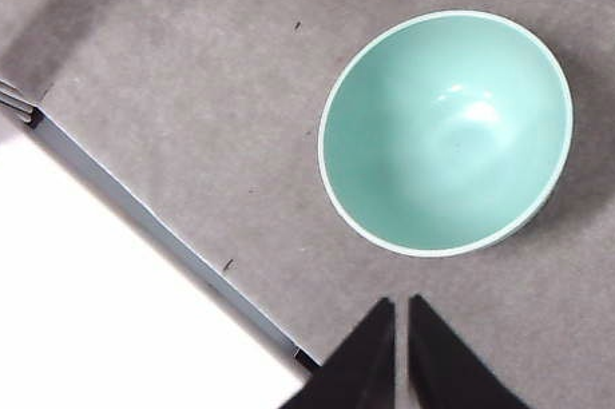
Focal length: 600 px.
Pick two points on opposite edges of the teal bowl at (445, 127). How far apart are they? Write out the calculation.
Physical size: about 12.2 cm
Edges: (320, 133), (570, 133)
Apparent size = 570 - 320 = 250 px
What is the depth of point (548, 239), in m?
0.298
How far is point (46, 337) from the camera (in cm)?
38.4
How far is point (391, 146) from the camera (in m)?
0.330
